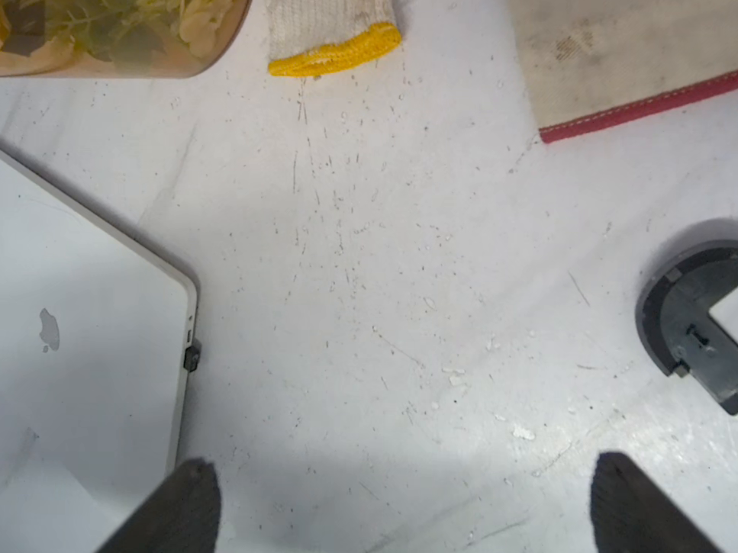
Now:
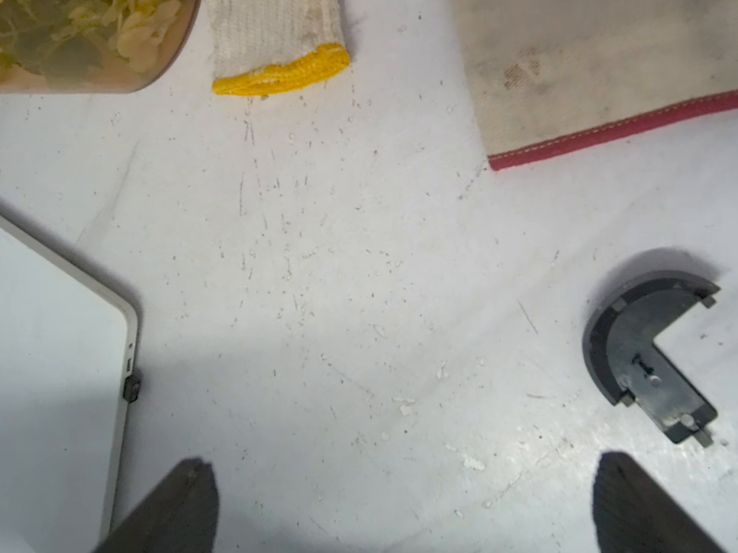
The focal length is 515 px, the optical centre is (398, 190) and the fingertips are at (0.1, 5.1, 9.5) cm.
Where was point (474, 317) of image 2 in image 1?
[524, 289]
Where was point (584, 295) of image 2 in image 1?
[637, 266]
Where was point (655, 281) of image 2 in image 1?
[712, 251]
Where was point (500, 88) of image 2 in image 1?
[552, 60]
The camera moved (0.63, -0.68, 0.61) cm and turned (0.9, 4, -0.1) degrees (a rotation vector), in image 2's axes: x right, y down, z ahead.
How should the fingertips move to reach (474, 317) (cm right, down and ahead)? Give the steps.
Match in image 1: (524, 289)
Lens distortion: small, but non-square pixels can throw off triangulation
Estimated depth ≈ 22.0 cm
Right of the camera ≈ 3.3 cm
Down from the camera ≈ 5.1 cm
From the fingertips = (right, down, depth) − fingertips = (3.3, 5.1, 22.0) − (0.1, 5.1, 9.5) = (3.2, 0.0, 12.5) cm
Between the fingers? no
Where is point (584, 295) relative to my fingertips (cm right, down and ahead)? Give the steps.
Match in image 1: (637, 266)
Lens distortion: small, but non-square pixels can throw off triangulation
Estimated depth ≈ 19.9 cm
Right of the camera ≈ 7.2 cm
Down from the camera ≈ 3.8 cm
From the fingertips = (right, down, depth) − fingertips = (7.2, 3.8, 19.9) − (0.1, 5.1, 9.5) = (7.1, -1.3, 10.4) cm
Between the fingers? no
